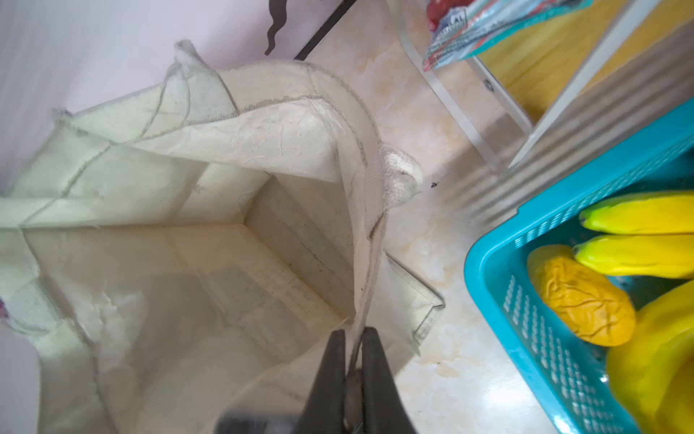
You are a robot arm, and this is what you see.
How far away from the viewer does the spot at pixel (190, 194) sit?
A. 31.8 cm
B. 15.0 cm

A

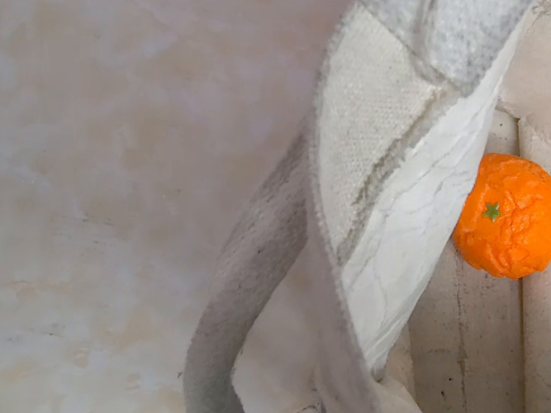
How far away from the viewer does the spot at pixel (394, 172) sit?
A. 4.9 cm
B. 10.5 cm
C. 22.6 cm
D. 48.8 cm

B

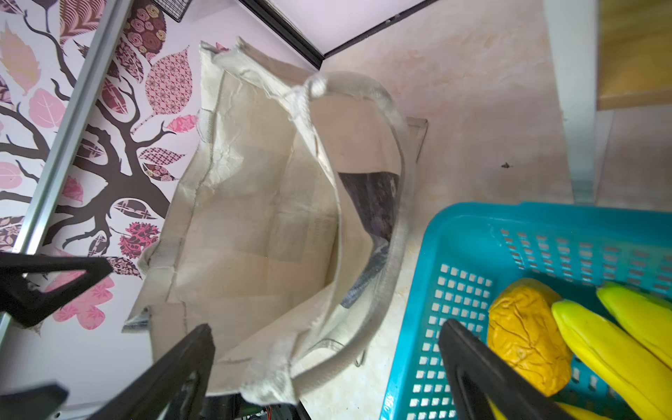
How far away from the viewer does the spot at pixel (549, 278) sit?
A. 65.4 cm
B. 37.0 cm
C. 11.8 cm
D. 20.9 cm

D

